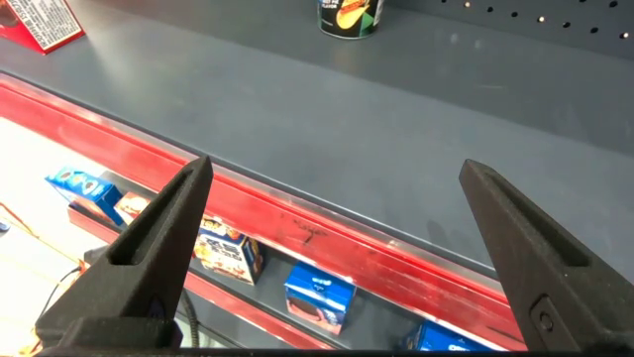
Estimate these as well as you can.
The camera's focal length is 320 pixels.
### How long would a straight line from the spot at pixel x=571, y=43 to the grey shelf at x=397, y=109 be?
232 millimetres.

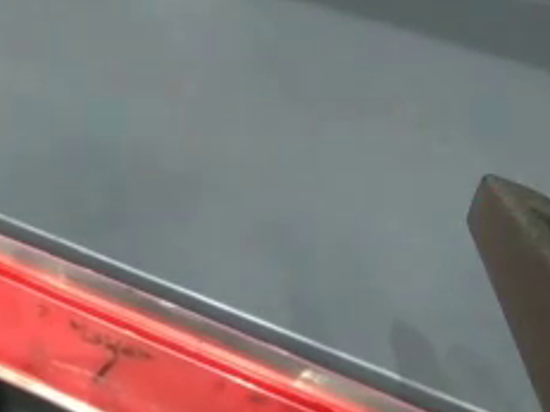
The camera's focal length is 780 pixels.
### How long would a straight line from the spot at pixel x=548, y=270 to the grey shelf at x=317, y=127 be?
142 millimetres.

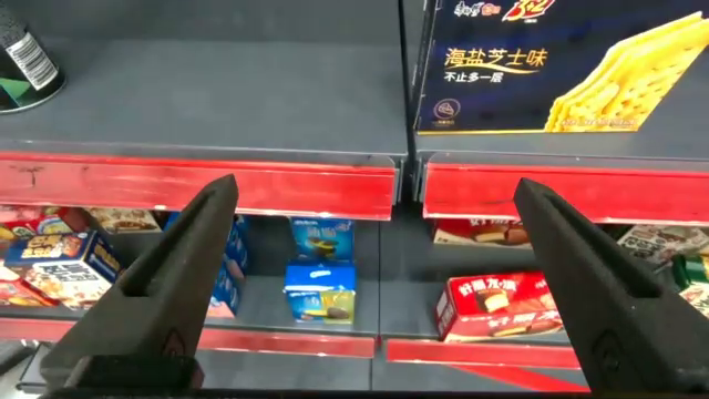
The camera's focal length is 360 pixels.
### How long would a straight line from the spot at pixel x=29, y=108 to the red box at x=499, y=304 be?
530 millimetres.

